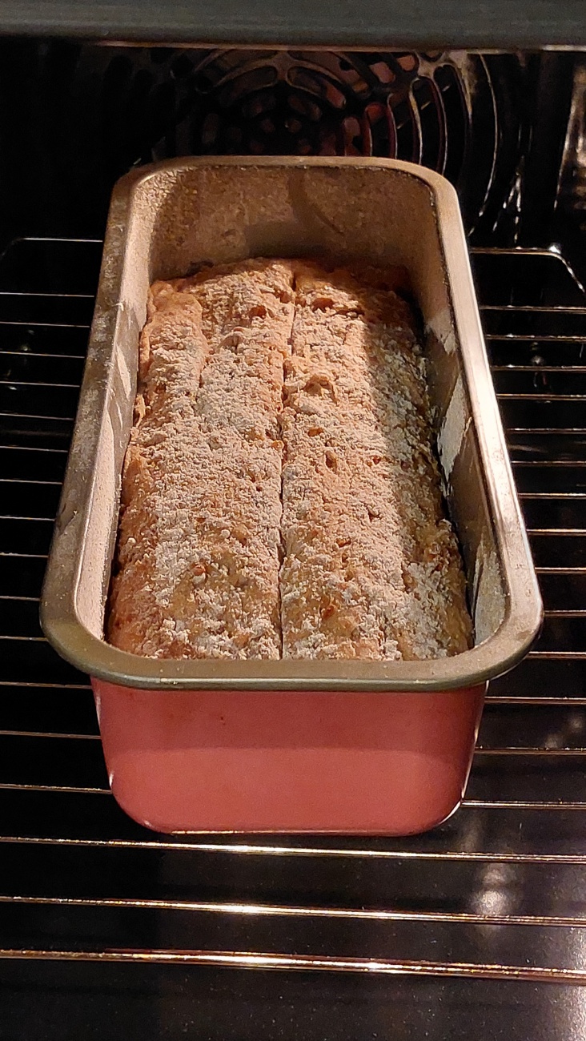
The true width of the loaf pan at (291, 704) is 140 mm.
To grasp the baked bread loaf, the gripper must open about 107 mm.
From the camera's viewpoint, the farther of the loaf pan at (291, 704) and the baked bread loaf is the baked bread loaf.
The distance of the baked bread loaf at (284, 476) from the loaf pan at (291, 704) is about 115 mm.
